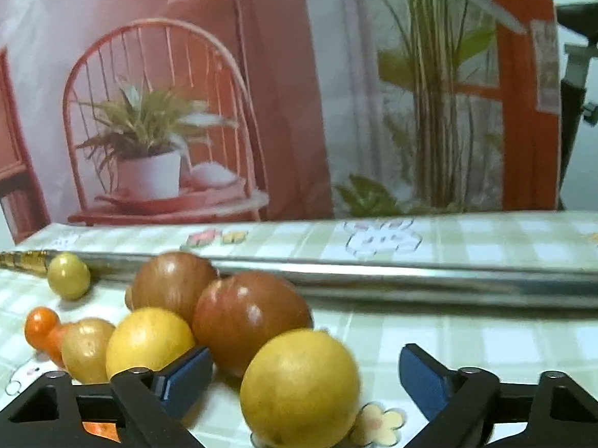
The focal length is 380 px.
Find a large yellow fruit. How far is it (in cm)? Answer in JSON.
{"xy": [301, 382], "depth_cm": 15.0}
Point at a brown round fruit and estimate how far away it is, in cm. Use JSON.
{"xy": [244, 310], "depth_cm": 20.3}
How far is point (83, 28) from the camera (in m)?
0.53
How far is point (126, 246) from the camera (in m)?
0.45
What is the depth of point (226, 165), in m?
0.64
